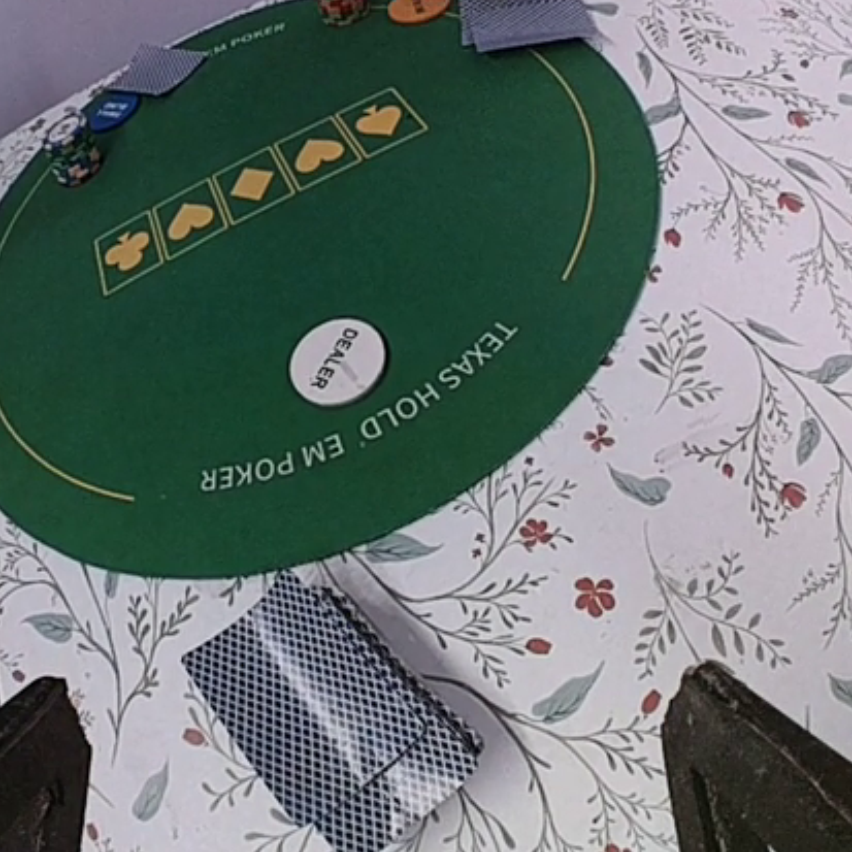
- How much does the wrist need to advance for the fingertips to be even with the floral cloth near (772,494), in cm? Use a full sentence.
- Measured along the approach axis, the fingertips are short of the floral cloth near (772,494) by 14.2 cm.
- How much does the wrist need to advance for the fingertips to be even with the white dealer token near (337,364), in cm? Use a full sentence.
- Measured along the approach axis, the fingertips are short of the white dealer token near (337,364) by 24.1 cm.
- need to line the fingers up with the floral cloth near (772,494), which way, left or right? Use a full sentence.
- In this image, the floral cloth near (772,494) sits on the gripper's right.
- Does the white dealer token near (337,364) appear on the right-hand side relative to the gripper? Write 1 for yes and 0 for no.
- 0
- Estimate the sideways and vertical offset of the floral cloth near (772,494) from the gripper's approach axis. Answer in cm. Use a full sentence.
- The alignment correction needed for the floral cloth near (772,494) in the tool frame is 16.6 cm to the right and 7.0 cm down.
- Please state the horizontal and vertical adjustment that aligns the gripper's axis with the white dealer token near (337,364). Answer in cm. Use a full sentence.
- To line the gripper up with the white dealer token near (337,364) in its own frame, it should move 1.4 cm to the left and 5.7 cm down.
